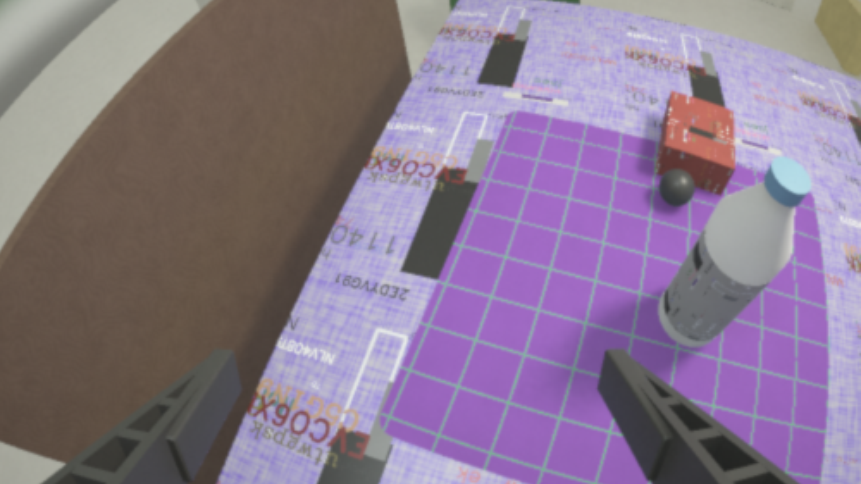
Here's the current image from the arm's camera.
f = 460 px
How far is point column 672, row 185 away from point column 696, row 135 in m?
0.078m
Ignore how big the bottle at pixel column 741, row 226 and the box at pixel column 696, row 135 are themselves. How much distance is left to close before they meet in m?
0.125m
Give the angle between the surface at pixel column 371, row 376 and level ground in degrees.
0°
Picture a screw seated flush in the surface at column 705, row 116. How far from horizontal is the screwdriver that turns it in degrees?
90°
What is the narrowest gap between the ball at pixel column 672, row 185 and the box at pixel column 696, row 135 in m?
0.010m
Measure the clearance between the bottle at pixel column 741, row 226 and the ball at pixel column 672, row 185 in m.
0.082m
